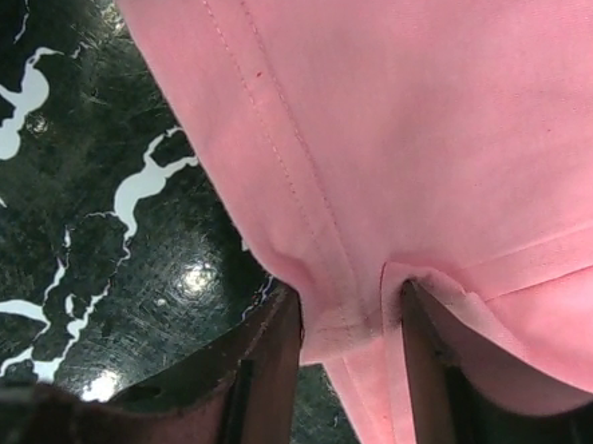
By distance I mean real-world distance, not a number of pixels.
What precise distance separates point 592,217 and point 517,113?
0.131 feet

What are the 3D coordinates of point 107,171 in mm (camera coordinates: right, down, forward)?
(-48, -13, 139)

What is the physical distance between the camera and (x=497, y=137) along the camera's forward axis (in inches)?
5.20

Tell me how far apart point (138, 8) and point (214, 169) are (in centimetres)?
4.0

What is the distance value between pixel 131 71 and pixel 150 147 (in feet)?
0.062

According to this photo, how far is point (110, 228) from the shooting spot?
14.5 cm

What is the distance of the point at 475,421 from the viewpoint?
0.060 metres

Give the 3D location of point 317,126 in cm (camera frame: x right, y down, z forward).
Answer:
(0.5, -2.4, 13.0)

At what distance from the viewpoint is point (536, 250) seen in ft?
0.471

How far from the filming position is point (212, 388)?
78mm

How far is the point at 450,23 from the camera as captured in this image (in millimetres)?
122

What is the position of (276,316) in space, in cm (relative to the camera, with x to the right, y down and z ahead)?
(-0.4, 2.1, 11.6)

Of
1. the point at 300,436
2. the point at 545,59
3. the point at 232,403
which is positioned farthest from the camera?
the point at 300,436

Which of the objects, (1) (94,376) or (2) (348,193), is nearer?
(2) (348,193)

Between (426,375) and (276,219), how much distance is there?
0.189ft

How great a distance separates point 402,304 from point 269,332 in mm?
52

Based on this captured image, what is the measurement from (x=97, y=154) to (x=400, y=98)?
0.077 metres

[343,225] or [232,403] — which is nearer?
[232,403]

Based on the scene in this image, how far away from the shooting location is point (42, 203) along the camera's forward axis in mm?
142

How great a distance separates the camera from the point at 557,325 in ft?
0.501

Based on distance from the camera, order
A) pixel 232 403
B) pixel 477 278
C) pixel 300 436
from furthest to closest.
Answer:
pixel 300 436 → pixel 477 278 → pixel 232 403

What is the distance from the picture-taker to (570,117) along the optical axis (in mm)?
130

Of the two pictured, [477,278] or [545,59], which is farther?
[477,278]
